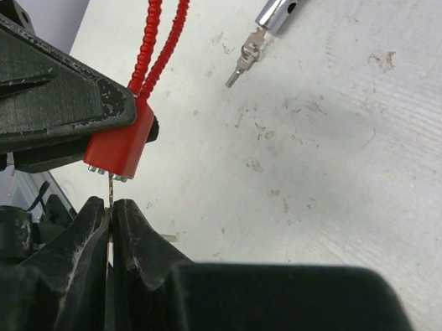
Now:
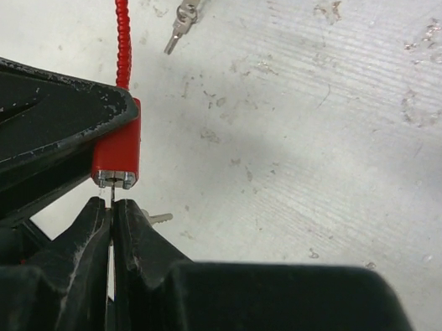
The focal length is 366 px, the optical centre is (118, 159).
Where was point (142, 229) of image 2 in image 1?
on the gripper
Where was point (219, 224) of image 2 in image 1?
[250, 250]
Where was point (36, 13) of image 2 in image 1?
[122, 42]
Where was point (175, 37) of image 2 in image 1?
[237, 72]
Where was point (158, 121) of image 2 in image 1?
[210, 147]
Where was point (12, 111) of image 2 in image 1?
moved
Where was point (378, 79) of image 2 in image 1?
[424, 128]
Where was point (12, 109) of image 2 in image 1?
moved
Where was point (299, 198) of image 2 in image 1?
[330, 235]
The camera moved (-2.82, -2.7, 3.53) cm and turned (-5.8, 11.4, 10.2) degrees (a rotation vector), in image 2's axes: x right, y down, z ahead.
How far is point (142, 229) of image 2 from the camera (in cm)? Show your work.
Match in image 1: it moves with the camera, so can't triangulate
Estimated depth ≈ 10.4 cm
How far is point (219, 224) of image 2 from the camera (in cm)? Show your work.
Match in image 1: (250, 250)
Lens distortion: small
Without the rotation = (250, 250) rotated by (5.8, -11.4, -10.2) degrees = (181, 191)
Parallax in x = 181 - 219 = -38 px
Pixels from centre = 181 - 118 = 63 px
Depth = (focal length × move right - pixels from centre × move ahead) / parallax = (366 × (-2.82) - 63 × 3.53) / (-38) = (-1032.12 - 222.39) / (-38) = -1254.51 / (-38) = 33.0 cm
